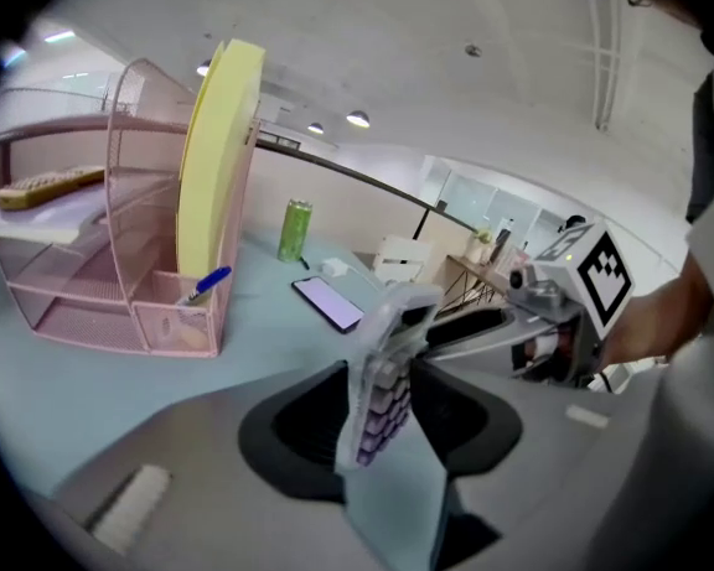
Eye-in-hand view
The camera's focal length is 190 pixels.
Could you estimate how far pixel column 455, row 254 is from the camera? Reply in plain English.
The distance from the camera to pixel column 455, row 254 is 1.476 metres.
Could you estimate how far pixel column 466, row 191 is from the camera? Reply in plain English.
The distance from the camera to pixel column 466, row 191 is 3.992 metres.
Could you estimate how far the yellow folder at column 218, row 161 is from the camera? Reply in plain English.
The distance from the camera to the yellow folder at column 218, row 161 is 0.140 metres.
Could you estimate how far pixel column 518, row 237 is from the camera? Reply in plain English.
The distance from the camera to pixel column 518, row 237 is 3.316 metres.
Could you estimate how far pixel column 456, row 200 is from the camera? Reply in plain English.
The distance from the camera to pixel column 456, row 200 is 4.216 metres.
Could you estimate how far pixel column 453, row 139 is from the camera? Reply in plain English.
The distance from the camera to pixel column 453, row 139 is 2.669 metres.
